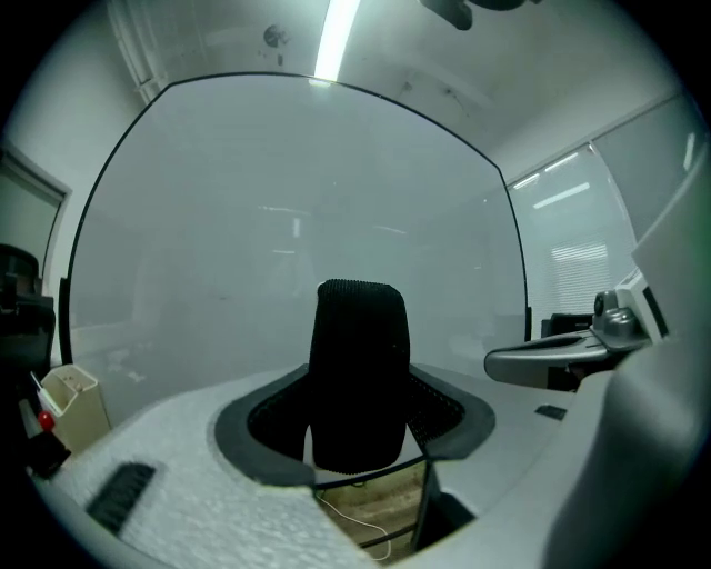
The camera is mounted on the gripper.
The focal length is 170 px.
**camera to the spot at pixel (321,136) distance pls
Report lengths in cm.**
About 23.6 centimetres.

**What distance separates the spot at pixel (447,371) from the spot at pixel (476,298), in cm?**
Somewhere around 16.4 centimetres.

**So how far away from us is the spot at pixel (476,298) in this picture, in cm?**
Depth: 31.1 centimetres.

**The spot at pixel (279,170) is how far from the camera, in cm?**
The camera is 20.7 centimetres from the spot at pixel (279,170).

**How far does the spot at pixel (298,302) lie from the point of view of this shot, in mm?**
The camera is 199 millimetres from the spot at pixel (298,302).

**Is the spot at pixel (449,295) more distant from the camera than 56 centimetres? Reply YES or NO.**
NO

